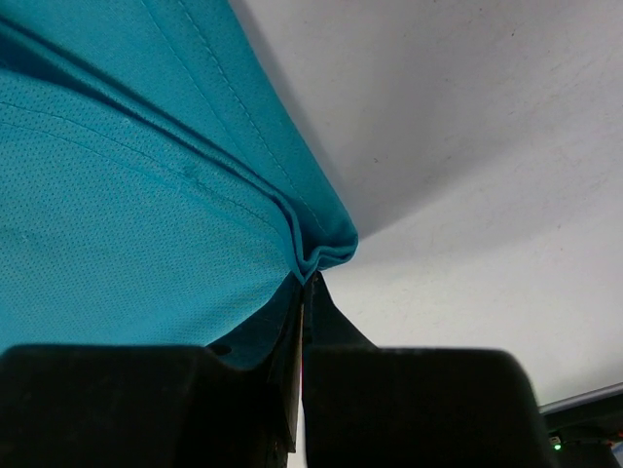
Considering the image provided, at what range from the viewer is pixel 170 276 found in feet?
0.497

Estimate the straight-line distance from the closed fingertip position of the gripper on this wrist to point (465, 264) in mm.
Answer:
69

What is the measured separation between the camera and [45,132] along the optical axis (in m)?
0.110

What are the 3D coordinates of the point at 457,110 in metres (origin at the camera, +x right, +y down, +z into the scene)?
(0.042, -0.037, 0.116)

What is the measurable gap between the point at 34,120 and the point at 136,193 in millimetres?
33

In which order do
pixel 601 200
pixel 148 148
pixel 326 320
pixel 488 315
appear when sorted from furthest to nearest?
pixel 488 315 > pixel 601 200 > pixel 148 148 > pixel 326 320

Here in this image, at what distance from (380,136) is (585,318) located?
0.162 m

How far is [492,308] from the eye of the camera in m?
0.185

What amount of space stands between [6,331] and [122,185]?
105mm

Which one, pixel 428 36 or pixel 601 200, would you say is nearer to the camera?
pixel 428 36

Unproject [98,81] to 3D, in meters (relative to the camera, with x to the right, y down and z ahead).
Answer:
(-0.059, -0.040, 0.102)

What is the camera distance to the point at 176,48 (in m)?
0.098

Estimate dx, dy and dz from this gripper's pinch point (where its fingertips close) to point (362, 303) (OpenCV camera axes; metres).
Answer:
(0.025, 0.014, 0.025)

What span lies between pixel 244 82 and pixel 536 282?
0.153 meters

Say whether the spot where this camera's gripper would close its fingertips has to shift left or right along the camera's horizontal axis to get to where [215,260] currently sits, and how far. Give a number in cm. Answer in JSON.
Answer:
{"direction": "left", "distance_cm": 3.4}

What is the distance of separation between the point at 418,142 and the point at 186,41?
0.073 m

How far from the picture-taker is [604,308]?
7.63 inches

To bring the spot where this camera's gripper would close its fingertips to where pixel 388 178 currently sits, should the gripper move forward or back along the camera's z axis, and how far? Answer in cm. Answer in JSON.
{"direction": "back", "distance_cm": 1.9}

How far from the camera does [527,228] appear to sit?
15.1 cm

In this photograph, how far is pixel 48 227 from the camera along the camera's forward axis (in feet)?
0.433

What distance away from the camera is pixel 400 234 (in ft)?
0.486

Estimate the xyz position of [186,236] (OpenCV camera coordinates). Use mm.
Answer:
(-48, 2, 138)

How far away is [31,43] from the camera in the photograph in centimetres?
9.5

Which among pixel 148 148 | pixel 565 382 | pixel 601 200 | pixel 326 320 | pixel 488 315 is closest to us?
pixel 326 320

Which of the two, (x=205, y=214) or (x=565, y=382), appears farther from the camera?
(x=565, y=382)

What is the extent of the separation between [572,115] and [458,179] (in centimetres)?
3.9

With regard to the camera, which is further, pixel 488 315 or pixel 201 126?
pixel 488 315
